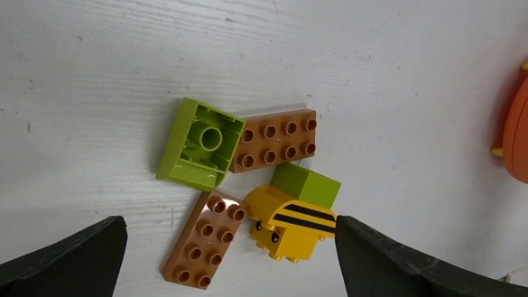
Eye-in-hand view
[request] With zero at the image's left edge, would a horizontal ruler reading at the upturned lime brick at (201, 143) exceed one at the lime block at (307, 183)?
[reply] no
[request] In a copy of this image mirrored left-to-right, is the lime block at (307, 183) to the right or left of the upturned lime brick at (201, 143)?
[reply] left
